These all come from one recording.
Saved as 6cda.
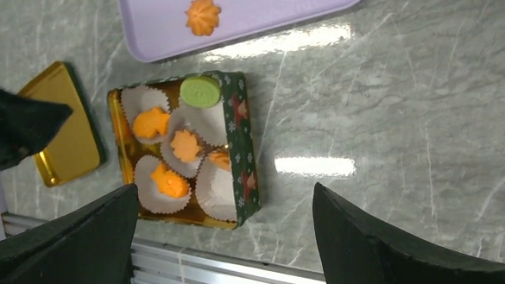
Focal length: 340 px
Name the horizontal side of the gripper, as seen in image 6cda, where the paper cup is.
Left
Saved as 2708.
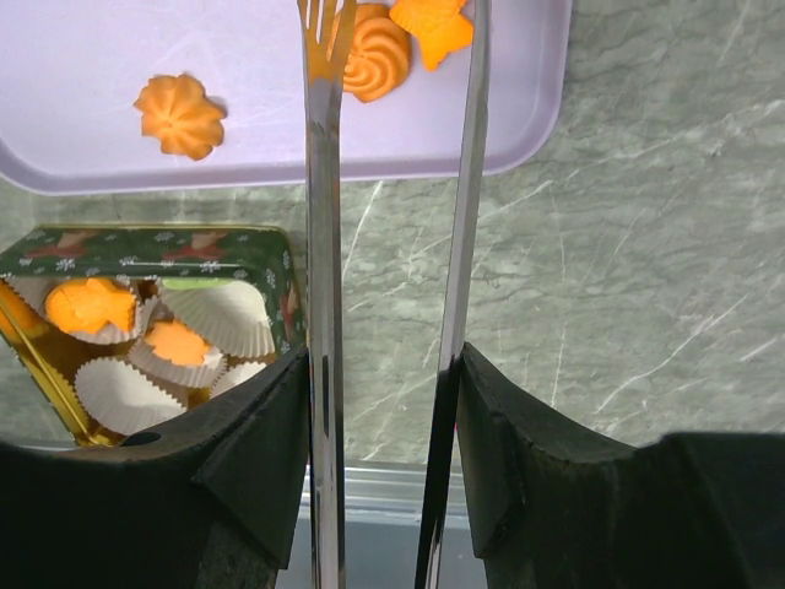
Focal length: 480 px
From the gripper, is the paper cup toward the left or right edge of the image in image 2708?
Left
